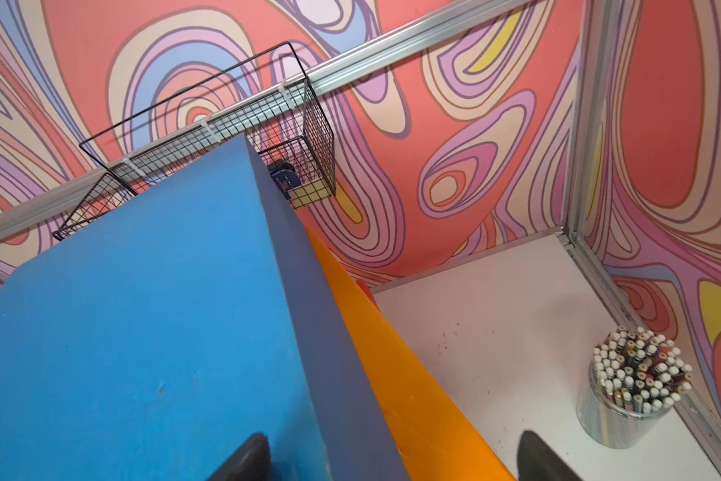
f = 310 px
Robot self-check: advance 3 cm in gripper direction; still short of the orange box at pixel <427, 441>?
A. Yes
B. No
A
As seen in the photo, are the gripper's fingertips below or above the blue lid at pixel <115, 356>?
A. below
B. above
A
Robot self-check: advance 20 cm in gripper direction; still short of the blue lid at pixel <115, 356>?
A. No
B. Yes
A
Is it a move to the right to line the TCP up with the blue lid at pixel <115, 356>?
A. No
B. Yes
A
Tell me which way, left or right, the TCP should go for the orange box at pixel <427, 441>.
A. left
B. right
B
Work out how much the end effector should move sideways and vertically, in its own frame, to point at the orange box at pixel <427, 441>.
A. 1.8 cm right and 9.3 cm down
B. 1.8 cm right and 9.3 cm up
A
